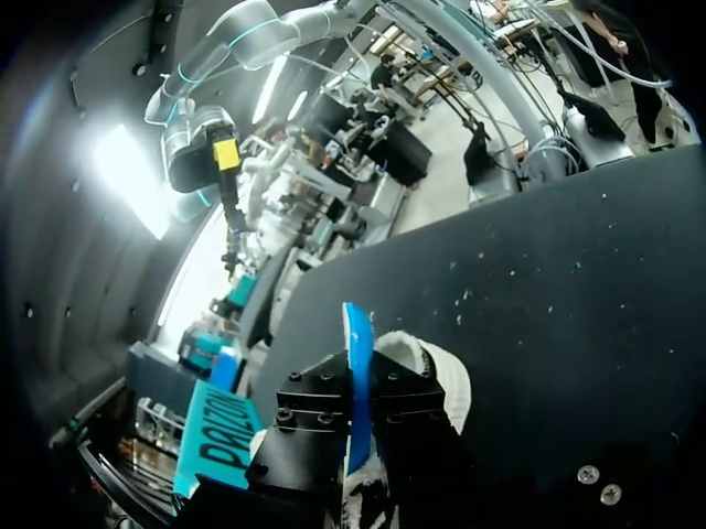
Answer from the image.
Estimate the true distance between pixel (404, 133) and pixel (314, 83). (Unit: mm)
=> Best guess: 3905 millimetres.
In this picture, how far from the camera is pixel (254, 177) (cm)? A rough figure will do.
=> It's about 121 centimetres away.
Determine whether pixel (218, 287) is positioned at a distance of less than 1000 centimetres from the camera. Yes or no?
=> Yes
